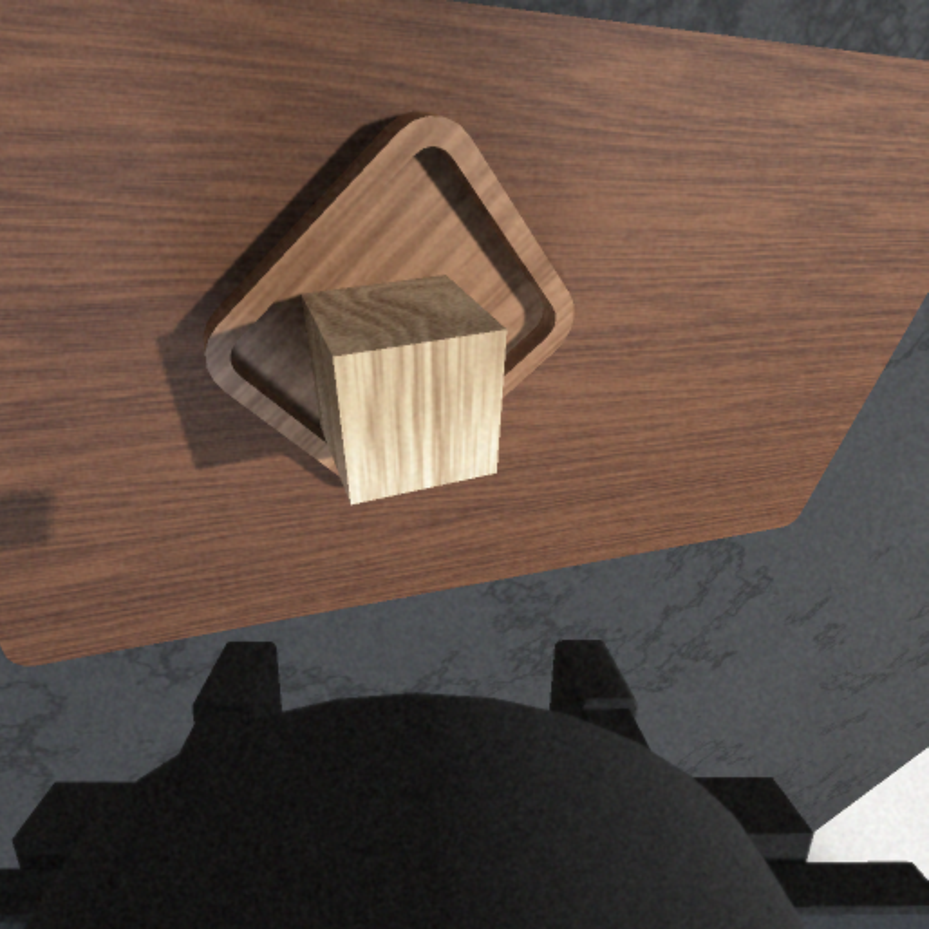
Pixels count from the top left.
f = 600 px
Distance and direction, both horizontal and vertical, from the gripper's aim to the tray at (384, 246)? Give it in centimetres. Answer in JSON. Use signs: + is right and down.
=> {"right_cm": -0.9, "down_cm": -8.1}
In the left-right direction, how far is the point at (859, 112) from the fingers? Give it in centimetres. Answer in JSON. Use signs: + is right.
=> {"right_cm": 14.8}
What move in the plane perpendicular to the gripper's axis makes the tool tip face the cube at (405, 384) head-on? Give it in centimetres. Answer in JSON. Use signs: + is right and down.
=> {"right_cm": -0.2, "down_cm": -4.7}
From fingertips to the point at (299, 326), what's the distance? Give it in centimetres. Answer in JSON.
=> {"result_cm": 11.6}
